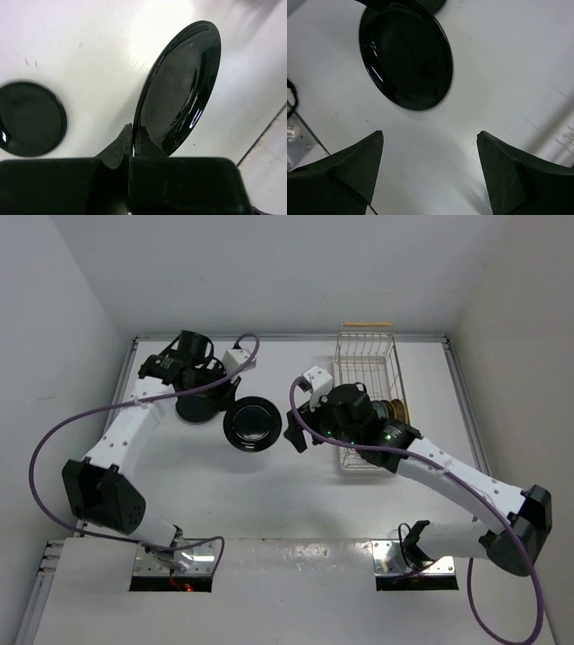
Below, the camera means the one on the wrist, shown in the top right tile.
Say the depth of the plate at pixel column 406, row 56. (in inches)
Answer: 9.8 in
Camera-to-surface at column 358, row 98 range in inches?
Answer: 16.9 in
The surface at column 418, row 69 and the plate at pixel column 406, row 56: distance in inches?
Answer: 1.0 in
